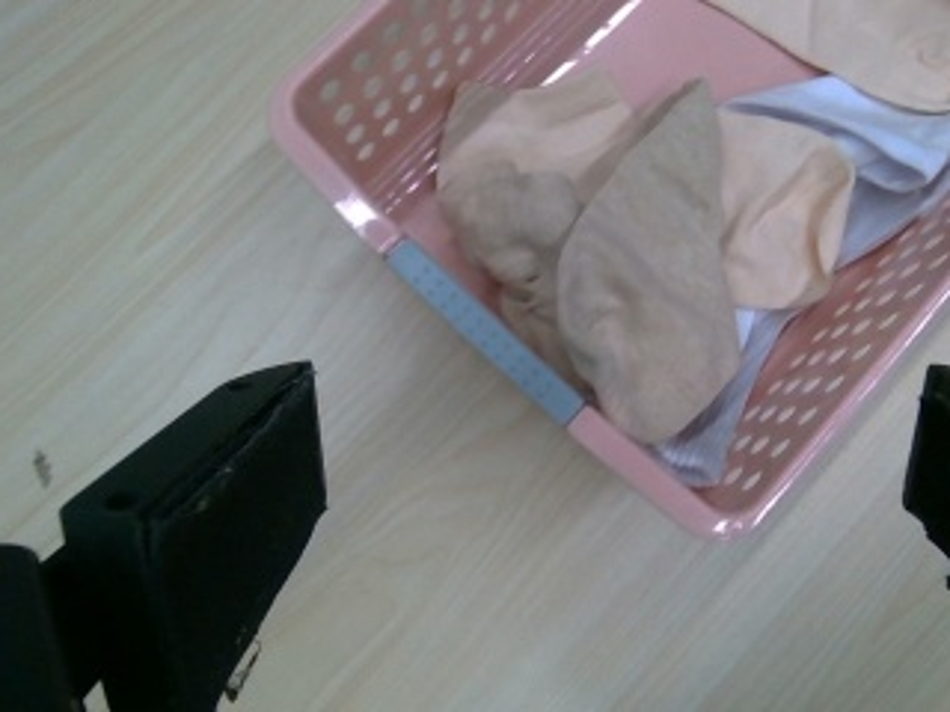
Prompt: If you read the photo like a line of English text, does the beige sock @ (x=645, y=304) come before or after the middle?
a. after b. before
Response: a. after

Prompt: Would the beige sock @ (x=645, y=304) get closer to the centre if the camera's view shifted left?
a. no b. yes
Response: a. no

